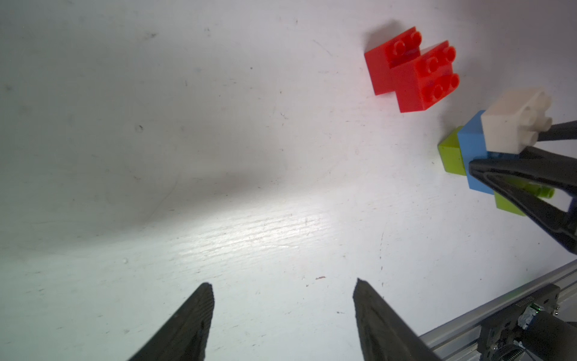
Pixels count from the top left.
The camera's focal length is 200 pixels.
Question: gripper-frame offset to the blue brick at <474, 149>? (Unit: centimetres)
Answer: right 15.7, up 3.2, forward 9.7

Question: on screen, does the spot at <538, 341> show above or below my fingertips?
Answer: Below

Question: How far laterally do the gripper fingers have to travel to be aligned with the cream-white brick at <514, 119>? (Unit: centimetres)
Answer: right 15.6

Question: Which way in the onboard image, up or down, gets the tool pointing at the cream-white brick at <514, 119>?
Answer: up

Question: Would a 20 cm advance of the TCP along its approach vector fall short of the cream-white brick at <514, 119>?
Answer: No

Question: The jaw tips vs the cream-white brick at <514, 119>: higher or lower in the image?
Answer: Lower

